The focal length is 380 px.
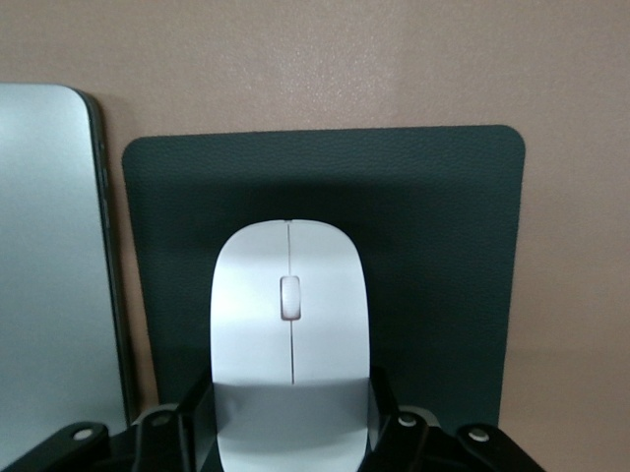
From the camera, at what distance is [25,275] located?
156 mm

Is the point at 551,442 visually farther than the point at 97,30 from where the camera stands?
Yes

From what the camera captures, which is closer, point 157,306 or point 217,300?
point 217,300

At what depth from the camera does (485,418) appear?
0.183 metres

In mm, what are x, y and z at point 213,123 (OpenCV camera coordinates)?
(-42, -47, 151)

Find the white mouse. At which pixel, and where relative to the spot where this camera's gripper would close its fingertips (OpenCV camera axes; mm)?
(290, 315), offset (1, -36, -30)

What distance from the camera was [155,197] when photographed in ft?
0.516

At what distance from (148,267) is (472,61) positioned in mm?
157

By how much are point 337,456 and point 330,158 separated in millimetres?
113

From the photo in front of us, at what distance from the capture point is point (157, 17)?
0.142m

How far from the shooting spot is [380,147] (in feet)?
0.501

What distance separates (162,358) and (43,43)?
0.449 ft

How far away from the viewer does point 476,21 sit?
0.143 m

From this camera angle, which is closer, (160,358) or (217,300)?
(217,300)

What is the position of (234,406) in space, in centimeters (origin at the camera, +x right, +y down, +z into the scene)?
(-3.0, 5.9, 13.4)

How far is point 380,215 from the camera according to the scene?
0.522 feet

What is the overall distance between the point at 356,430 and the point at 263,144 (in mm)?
114

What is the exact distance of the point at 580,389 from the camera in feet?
0.591
